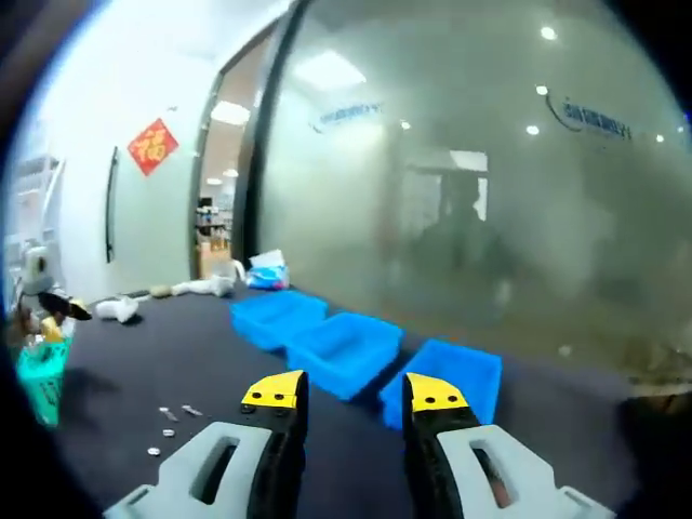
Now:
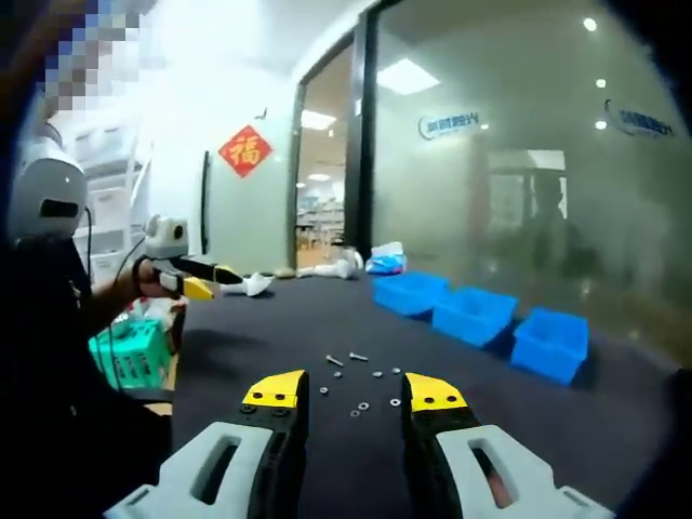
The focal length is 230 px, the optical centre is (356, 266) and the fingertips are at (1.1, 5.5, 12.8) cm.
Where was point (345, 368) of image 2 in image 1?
[179, 424]
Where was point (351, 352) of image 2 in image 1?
[186, 404]
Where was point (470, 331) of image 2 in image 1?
[334, 379]
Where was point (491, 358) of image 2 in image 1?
[361, 414]
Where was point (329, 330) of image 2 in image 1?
[181, 369]
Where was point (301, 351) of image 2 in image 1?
[148, 397]
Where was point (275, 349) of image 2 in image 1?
[125, 393]
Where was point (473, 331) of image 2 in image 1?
[336, 379]
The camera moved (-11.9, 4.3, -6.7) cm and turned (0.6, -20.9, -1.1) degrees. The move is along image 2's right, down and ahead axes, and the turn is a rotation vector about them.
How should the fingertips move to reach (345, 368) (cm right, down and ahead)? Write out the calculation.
Match in image 1: (179, 424)
Lens distortion: too large to triangulate
Depth by eye ≈ 27.7 cm
Right of the camera ≈ -1.5 cm
Down from the camera ≈ 13.2 cm
From the fingertips = (right, down, depth) - fingertips = (-1.5, 13.2, 27.7) - (1.1, 5.5, 12.8) = (-2.6, 7.7, 14.9) cm
Between the fingers? no
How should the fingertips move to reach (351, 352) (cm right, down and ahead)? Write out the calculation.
Match in image 1: (186, 404)
Lens distortion: too large to triangulate
Depth by eye ≈ 31.5 cm
Right of the camera ≈ -0.7 cm
Down from the camera ≈ 12.3 cm
From the fingertips = (right, down, depth) - fingertips = (-0.7, 12.3, 31.5) - (1.1, 5.5, 12.8) = (-1.8, 6.8, 18.7) cm
Between the fingers? no
